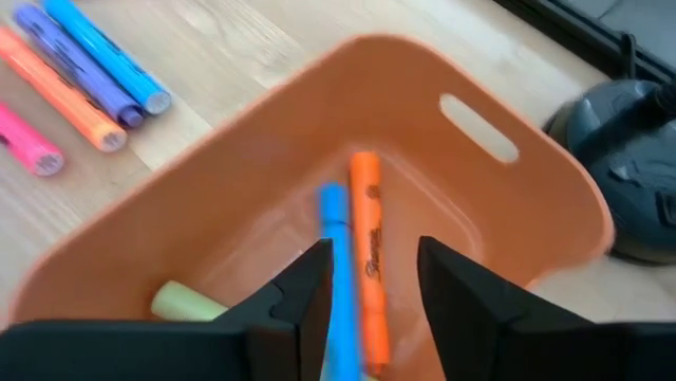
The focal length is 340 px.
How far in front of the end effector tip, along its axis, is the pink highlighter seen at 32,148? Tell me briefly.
Approx. 9.7 centimeters.
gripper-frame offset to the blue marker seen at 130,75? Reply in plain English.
14.7 centimeters left, 4.9 centimeters up and 13.7 centimeters forward in the hand's frame.
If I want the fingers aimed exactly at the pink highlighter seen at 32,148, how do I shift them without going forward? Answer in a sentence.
Adjust 19.0 centimeters left and 1.0 centimeters up.
